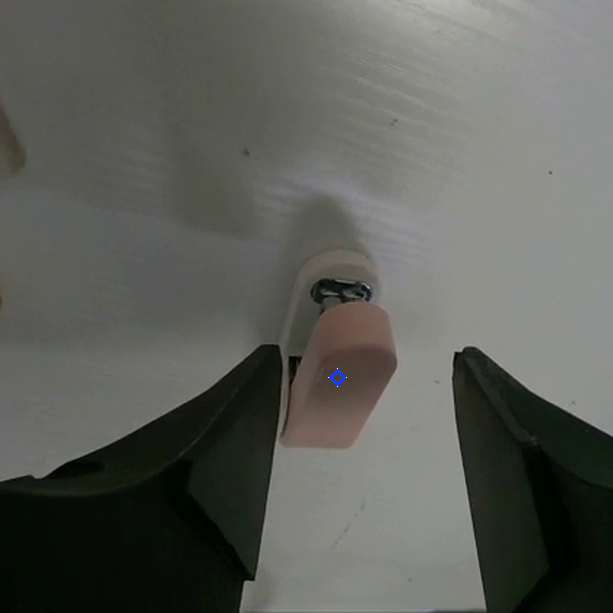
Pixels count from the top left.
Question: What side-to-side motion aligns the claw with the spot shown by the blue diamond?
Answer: Something like 0.008 m to the left.

